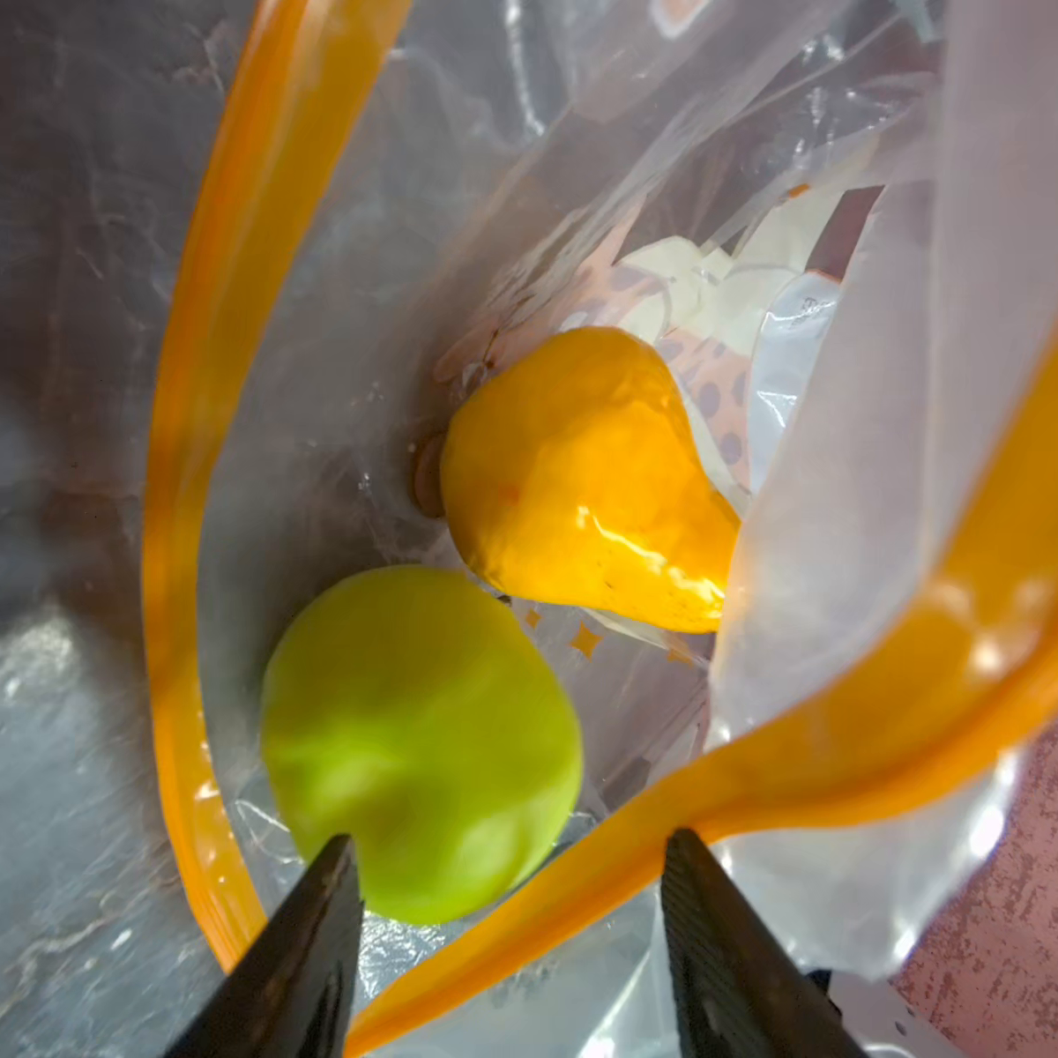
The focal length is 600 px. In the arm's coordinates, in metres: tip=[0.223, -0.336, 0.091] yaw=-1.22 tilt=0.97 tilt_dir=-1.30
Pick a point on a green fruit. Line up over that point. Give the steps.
Green fruit: pixel (420, 733)
Going straight down, the gripper lands at: (301, 710)
Offset right in the image ≈ 0.012 m
Offset up in the image ≈ -0.004 m
Image right, in the arm's axes = (cos(yaw), sin(yaw)) = (cos(-1.22), sin(-1.22)) = (0.344, -0.939)
Image up, in the arm's axes = (-sin(yaw), cos(yaw)) = (0.939, 0.344)
Move = offset right × image right + offset up × image up = 0.012 × (0.344, -0.939) + (-0.004) × (0.939, 0.344) = (0.000, -0.013) m
Goal = tip + move = (0.223, -0.336) + (0.000, -0.013) = (0.223, -0.349) m
Length of the move = √(0.000² + (-0.013)²) = 0.013 m
Lined up before moving (within 0.02 m)? 0.013 < 0.02, so yes
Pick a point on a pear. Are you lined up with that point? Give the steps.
Pear: pixel (579, 475)
Going straight down, the gripper lands at: (301, 710)
Offset right in the image ≈ 0.071 m
Offset up in the image ≈ 0.027 m
Image right, in the arm's axes = (cos(yaw), sin(yaw)) = (cos(-1.22), sin(-1.22)) = (0.344, -0.939)
Image up, in the arm's axes = (-sin(yaw), cos(yaw)) = (0.939, 0.344)
Move = offset right × image right + offset up × image up = 0.071 × (0.344, -0.939) + 0.027 × (0.939, 0.344) = (0.050, -0.057) m
Goal = tip + move = (0.223, -0.336) + (0.050, -0.057) = (0.273, -0.393) m
Length of the move = √(0.050² + (-0.057)²) = 0.076 m
Lined up (within 0.02 m)? 0.076 ≥ 0.02, so no
